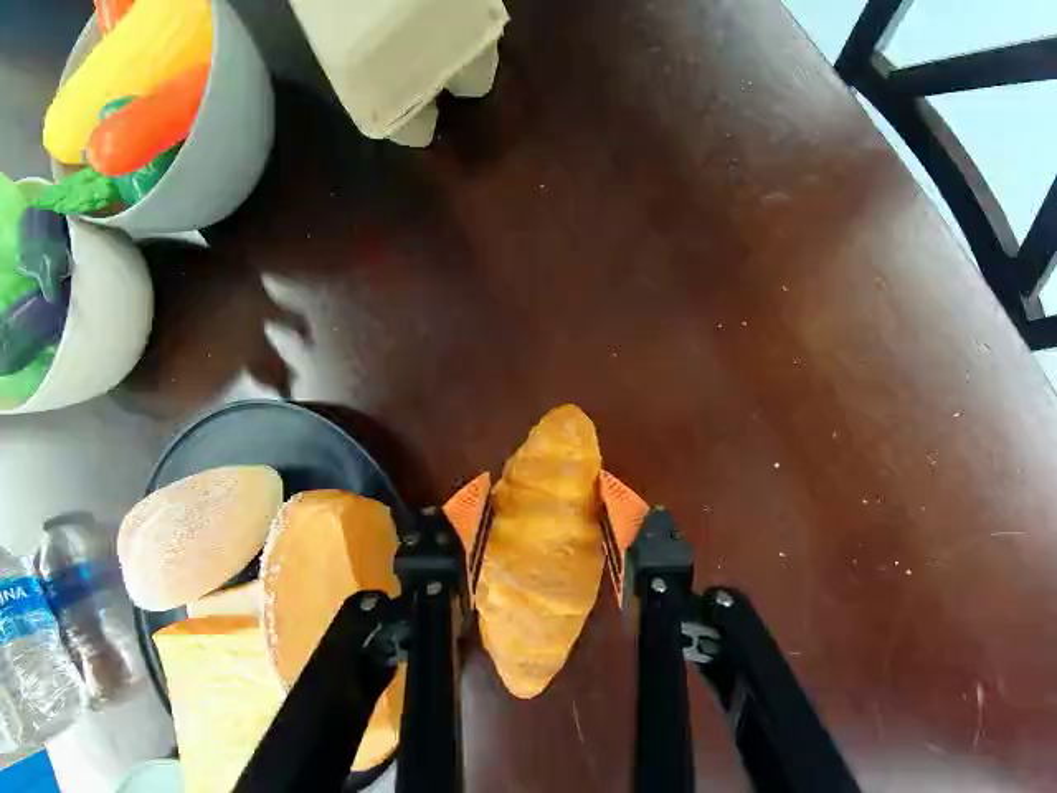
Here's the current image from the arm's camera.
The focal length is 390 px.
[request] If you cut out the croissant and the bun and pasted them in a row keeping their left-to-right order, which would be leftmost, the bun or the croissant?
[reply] the bun
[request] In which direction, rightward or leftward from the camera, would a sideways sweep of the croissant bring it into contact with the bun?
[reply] leftward
